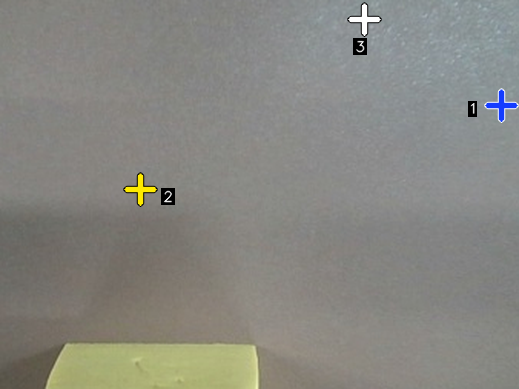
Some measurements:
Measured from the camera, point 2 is 17.9 centimetres away.
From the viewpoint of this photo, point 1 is 18.7 centimetres away.
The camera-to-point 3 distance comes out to 18.1 centimetres.
